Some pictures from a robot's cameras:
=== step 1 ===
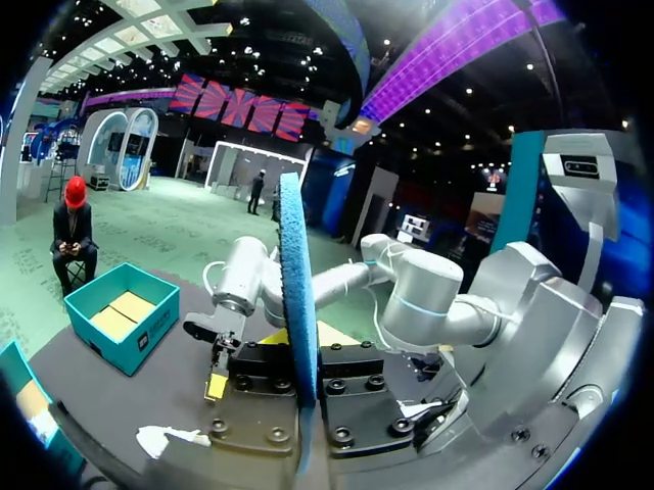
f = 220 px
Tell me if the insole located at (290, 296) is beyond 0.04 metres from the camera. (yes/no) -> yes
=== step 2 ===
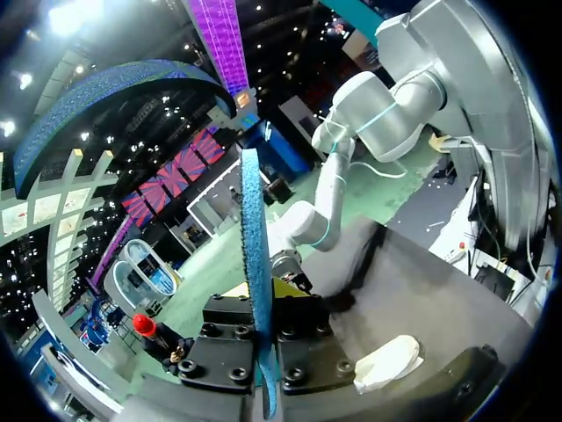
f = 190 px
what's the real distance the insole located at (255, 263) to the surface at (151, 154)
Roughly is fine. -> 7.8 metres
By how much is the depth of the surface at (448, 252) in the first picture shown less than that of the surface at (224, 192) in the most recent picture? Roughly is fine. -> 2.0 metres
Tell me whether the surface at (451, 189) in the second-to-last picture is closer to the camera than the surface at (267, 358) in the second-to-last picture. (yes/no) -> no
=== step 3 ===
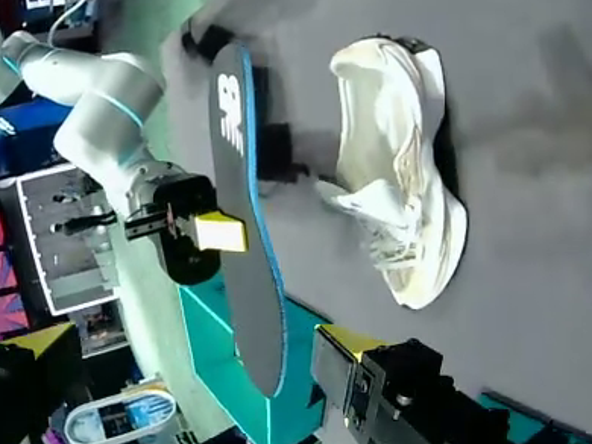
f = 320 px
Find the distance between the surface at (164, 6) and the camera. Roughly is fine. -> 2.3 metres
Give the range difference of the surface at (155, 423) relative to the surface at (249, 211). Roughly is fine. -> 4.5 metres
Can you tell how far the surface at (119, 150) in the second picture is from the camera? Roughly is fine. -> 4.3 metres
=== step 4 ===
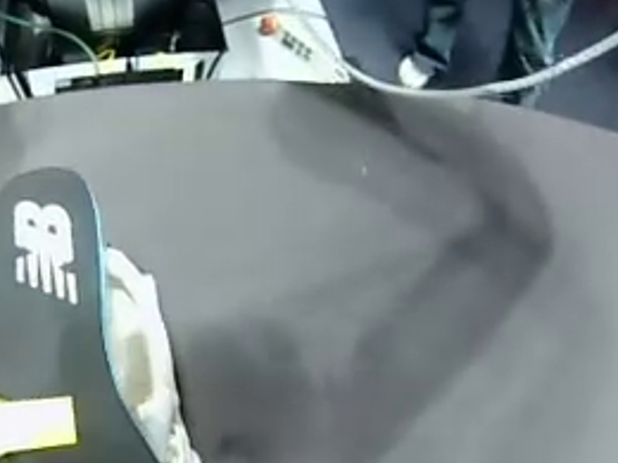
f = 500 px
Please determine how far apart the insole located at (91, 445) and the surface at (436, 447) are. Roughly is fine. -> 0.4 metres
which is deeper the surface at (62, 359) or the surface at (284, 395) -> the surface at (284, 395)
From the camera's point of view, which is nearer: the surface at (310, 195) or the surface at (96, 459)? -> the surface at (96, 459)
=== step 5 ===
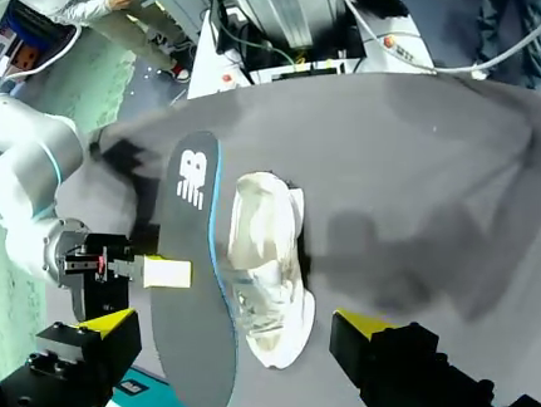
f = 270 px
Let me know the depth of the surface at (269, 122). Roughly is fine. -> 0.5 metres
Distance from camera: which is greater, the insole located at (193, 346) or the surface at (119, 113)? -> the surface at (119, 113)
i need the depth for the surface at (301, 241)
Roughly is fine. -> 0.4 metres
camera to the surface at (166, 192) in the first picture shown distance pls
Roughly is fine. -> 5.4 metres
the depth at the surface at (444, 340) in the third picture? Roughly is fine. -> 0.4 metres
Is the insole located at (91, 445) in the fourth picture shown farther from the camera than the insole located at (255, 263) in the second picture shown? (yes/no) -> yes
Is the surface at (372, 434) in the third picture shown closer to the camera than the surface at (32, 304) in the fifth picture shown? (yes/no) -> yes
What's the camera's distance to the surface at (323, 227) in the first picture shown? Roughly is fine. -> 6.7 metres
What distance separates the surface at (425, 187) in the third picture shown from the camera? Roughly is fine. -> 0.3 metres
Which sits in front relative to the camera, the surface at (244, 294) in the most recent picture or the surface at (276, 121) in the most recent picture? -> the surface at (244, 294) in the most recent picture
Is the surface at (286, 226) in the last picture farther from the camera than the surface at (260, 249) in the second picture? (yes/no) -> yes
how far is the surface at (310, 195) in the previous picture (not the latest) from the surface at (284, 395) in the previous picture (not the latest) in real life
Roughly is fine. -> 0.2 metres
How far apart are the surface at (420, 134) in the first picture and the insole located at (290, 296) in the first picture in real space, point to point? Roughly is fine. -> 7.3 metres
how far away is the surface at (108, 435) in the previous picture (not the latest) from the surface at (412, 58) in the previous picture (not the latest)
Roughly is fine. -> 1.7 metres
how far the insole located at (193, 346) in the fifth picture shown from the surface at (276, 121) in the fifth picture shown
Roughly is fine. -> 0.4 metres
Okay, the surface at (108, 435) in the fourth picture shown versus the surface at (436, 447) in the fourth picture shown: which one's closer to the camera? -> the surface at (108, 435) in the fourth picture shown
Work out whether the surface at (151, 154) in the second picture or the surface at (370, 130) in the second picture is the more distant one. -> the surface at (151, 154) in the second picture
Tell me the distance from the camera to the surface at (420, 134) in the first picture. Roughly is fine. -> 5.7 metres
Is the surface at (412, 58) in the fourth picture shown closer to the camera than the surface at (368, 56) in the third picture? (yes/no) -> no
